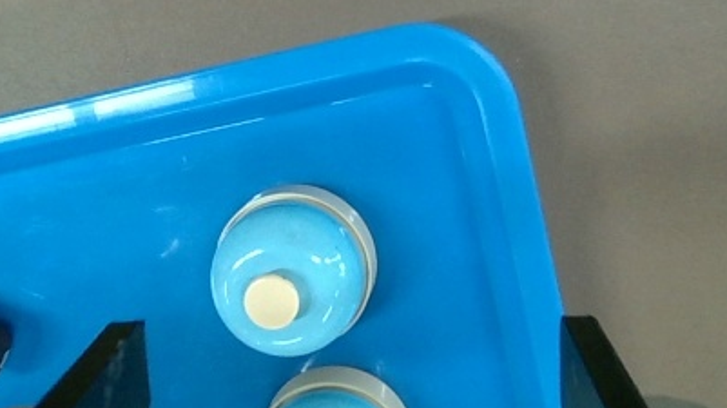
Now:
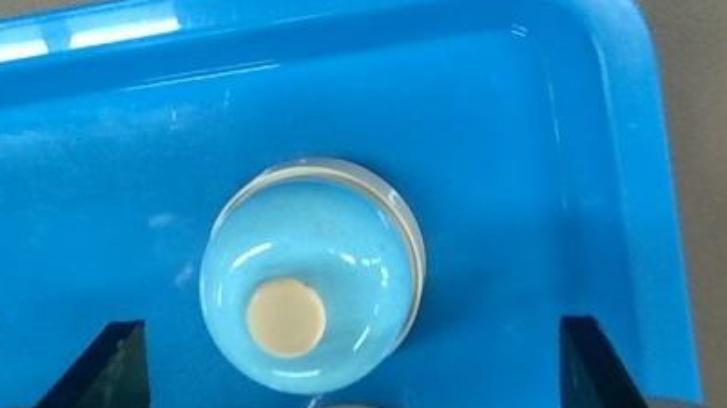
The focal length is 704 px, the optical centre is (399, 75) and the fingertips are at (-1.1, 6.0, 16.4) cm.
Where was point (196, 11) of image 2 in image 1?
[194, 89]
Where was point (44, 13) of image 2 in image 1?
[73, 100]
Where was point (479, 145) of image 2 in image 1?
[409, 168]
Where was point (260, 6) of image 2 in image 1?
[242, 82]
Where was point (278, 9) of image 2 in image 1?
[254, 86]
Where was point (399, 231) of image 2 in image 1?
[352, 235]
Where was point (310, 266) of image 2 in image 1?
[287, 266]
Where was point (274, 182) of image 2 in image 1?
[261, 205]
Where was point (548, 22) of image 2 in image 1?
[446, 82]
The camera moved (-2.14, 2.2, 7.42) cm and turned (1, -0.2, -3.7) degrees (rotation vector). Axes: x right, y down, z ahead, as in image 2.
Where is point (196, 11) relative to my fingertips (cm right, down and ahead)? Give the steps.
Same point in image 1: (194, 89)
Lens distortion: small
Without the rotation = (194, 89) rotated by (-1, 0.2, 3.7) degrees = (196, 88)
Disparity in y = 88 - 11 = 77 px
Pixels from centre = 88 - 75 = 13 px
Depth = (focal length * move down - pixels from centre * move ahead) / disparity = (704 * 2.2 - 13 * 7.42) / 77 = (1548.8 - 96.46) / 77 = 1452.34 / 77 = 18.9 cm
Right of the camera = (x - centre x) * depth / focal length = (196 - 399) * 18.9 / 704 = -5.4 cm
Down from the camera = (y - centre y) * depth / focal length = (11 - 75) * 18.9 / 704 = -1.7 cm
Offset = (right, down, depth) - fingertips = (-5.4, -1.7, 18.9) - (-1.1, 6.0, 16.4) = (-4.3, -7.7, 2.5) cm
Would closing now pinch that exact spot? no
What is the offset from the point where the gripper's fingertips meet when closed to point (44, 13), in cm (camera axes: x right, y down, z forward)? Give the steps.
Same point in image 1: (73, 100)
Lens distortion: small
Without the rotation = (73, 100) rotated by (-1, 0.2, 3.7) degrees = (74, 91)
Disparity in y = 91 - 13 = 78 px
Pixels from centre = 91 - 75 = 16 px
Depth = (focal length * move down - pixels from centre * move ahead) / disparity = (704 * 2.2 - 16 * 7.42) / 78 = (1548.8 - 118.72) / 78 = 1430.08 / 78 = 18.3 cm
Right of the camera = (x - centre x) * depth / focal length = (44 - 399) * 18.3 / 704 = -9.2 cm
Down from the camera = (y - centre y) * depth / focal length = (13 - 75) * 18.3 / 704 = -1.6 cm
Offset = (right, down, depth) - fingertips = (-9.2, -1.6, 18.3) - (-1.1, 6.0, 16.4) = (-8.1, -7.6, 1.9) cm
Would closing now pinch that exact spot? no
